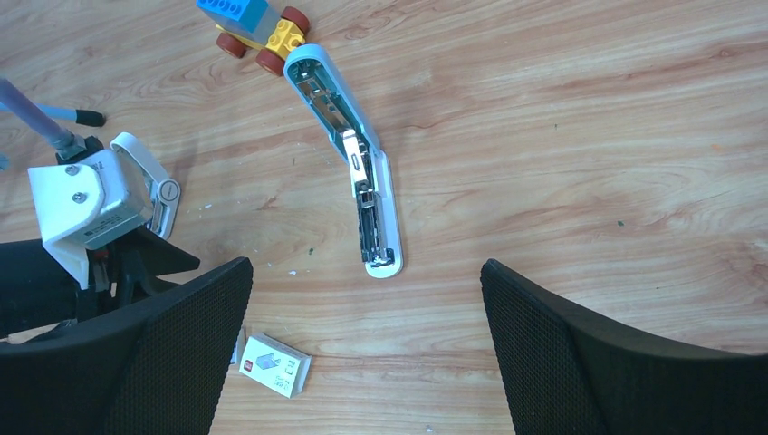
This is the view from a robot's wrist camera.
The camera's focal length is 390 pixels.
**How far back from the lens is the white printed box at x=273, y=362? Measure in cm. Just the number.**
31.0

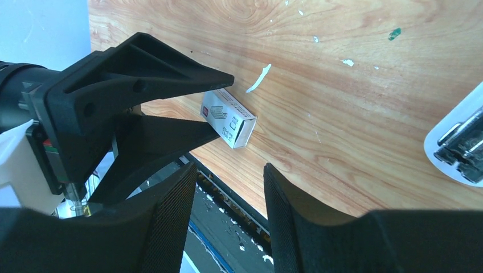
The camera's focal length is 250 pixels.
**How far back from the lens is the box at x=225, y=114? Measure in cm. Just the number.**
20.3

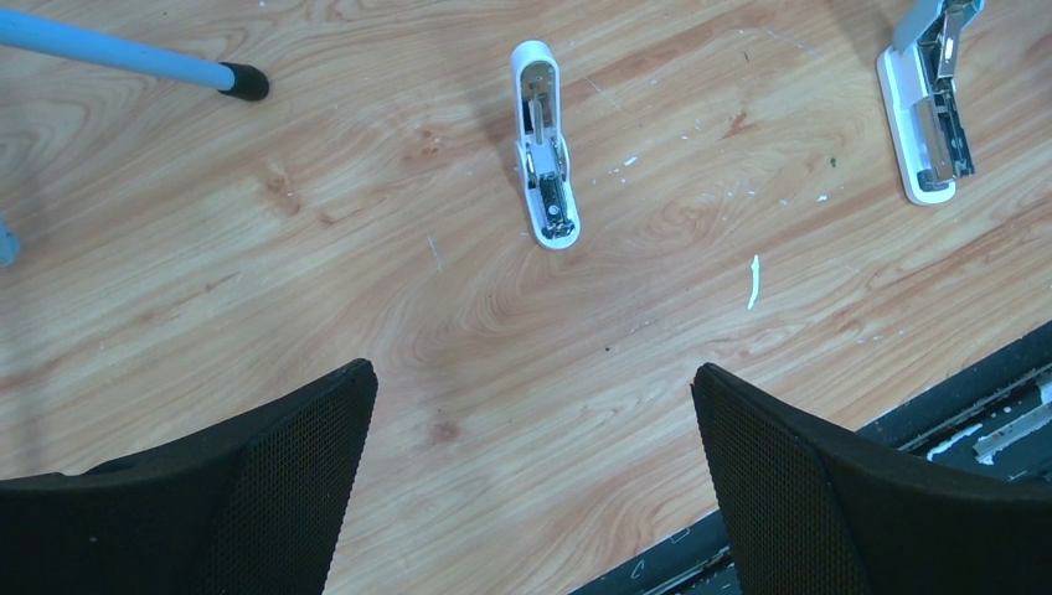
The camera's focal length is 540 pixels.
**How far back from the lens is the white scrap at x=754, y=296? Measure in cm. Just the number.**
32.9

